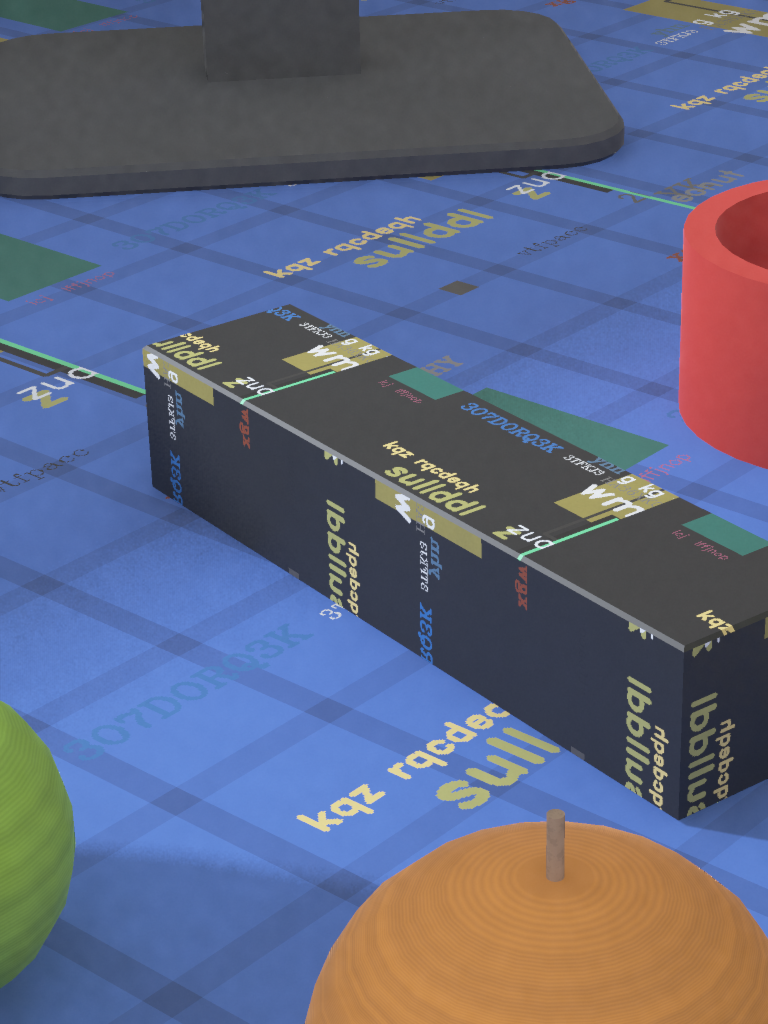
the box @ (479,546) depth (from camera) - 0.50 m.
point (490,521) range from camera - 0.50 m.
less depth (point (367,1) vs point (81,267)) - Point (81,267).
lens-to-point (548,118) distance - 0.83 m.
measured distance point (81,267) to the box @ (479,546) - 0.28 m.
point (195,14) observed depth - 1.00 m.
more distant: point (11,123) or point (564,986) - Point (11,123).
